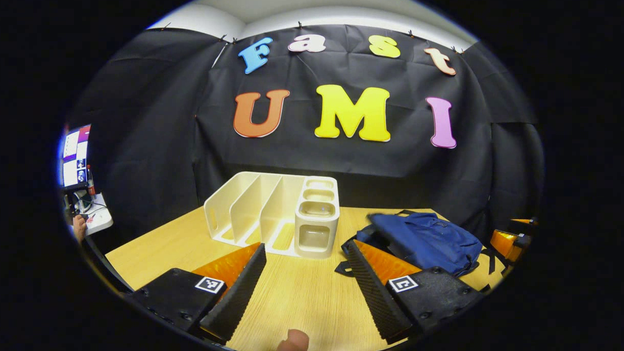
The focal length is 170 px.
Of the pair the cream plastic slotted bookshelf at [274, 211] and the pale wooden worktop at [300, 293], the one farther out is the cream plastic slotted bookshelf.
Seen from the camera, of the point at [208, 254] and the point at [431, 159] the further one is the point at [431, 159].
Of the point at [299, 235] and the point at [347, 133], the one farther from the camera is the point at [347, 133].
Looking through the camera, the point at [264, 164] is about 719 millimetres away.
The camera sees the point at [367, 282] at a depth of 80 millimetres.
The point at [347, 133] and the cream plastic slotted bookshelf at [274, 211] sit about 461 millimetres from each other.
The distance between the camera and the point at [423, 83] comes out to 524 millimetres.
